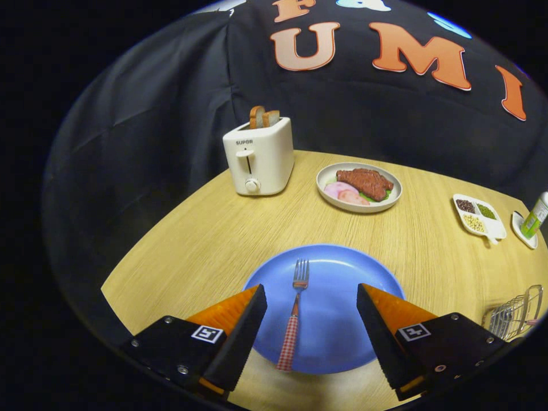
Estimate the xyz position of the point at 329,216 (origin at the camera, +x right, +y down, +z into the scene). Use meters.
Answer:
(0.108, 0.024, 0.358)

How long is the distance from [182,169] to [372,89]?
0.861m

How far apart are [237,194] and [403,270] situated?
40.7 centimetres

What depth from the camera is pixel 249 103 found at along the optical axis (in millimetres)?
779

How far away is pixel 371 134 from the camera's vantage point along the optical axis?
576 mm

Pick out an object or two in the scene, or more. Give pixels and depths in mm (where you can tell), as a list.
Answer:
- white toaster (258,157): 362 mm
- fork (295,308): 188 mm
- blue plate (341,331): 162 mm
- green bottle (537,212)
- wire cutlery holder (515,314)

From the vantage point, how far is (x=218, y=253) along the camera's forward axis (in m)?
0.314

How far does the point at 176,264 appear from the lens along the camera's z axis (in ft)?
0.992

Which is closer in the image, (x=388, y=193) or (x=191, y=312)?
(x=191, y=312)

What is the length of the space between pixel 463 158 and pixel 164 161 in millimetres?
1197

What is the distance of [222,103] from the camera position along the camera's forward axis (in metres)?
0.742

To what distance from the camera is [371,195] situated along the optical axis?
1.213 feet

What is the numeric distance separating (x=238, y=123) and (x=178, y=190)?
0.464 m

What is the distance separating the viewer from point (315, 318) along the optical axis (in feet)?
0.610

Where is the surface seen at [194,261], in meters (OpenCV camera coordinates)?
(-0.149, 0.111, 0.304)

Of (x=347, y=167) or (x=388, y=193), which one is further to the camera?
(x=347, y=167)

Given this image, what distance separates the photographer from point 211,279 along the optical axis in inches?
10.48

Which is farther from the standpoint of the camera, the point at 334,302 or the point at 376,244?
the point at 376,244
